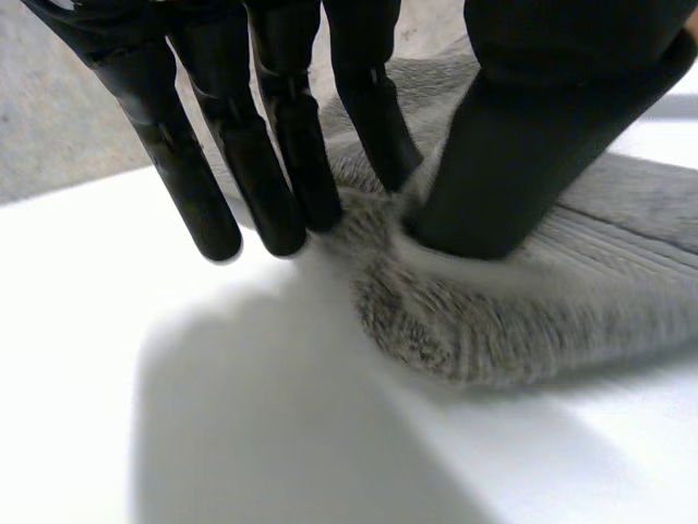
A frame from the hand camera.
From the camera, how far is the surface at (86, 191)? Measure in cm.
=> 56.2 centimetres
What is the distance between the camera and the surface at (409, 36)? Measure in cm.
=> 76.0 centimetres
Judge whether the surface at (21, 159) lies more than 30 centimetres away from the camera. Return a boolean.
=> true
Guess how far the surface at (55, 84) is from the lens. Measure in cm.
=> 54.9 centimetres
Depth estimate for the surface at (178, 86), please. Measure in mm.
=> 618 millimetres
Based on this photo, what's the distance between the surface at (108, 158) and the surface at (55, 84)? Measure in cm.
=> 10.6 centimetres
